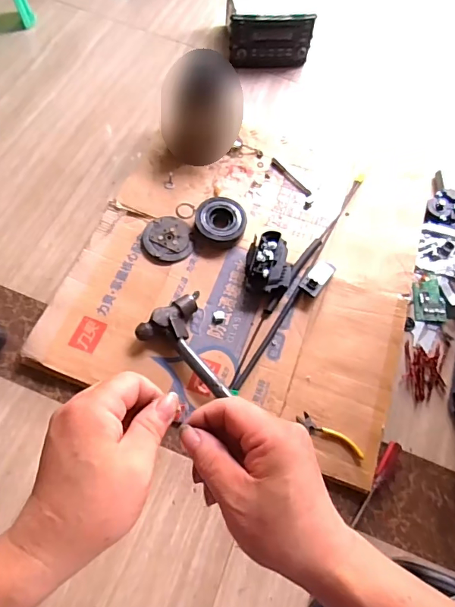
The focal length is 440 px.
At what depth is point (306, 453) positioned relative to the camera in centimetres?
26.9

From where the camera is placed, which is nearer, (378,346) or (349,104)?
(378,346)

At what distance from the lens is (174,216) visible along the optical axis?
3.015 feet

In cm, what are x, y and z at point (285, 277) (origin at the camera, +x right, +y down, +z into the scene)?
(11.0, -4.9, 82.8)

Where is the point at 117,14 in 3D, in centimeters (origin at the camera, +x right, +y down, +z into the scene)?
(-31.4, -83.0, 125.6)

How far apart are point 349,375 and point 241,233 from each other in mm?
349

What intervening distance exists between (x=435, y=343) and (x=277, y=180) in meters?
0.480

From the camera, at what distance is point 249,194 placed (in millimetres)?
968

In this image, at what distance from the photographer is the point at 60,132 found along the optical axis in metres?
1.024

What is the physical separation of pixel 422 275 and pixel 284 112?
529mm

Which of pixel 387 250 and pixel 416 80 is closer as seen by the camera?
pixel 387 250

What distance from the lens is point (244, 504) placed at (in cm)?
25.8

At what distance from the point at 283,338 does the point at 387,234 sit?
13.11 inches

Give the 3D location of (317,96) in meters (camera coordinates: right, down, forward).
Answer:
(0.233, -0.537, 1.138)

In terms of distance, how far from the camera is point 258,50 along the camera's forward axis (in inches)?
44.46

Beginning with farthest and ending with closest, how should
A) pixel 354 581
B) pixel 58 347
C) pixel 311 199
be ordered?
1. pixel 311 199
2. pixel 58 347
3. pixel 354 581

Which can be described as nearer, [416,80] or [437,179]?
[437,179]

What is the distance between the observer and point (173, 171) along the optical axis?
97.8 centimetres

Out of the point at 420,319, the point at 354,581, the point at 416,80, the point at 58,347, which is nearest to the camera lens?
the point at 354,581

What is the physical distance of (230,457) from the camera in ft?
0.906

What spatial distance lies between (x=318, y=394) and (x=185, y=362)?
241 millimetres

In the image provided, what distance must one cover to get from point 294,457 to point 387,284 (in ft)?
2.211

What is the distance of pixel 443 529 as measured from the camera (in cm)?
71.9
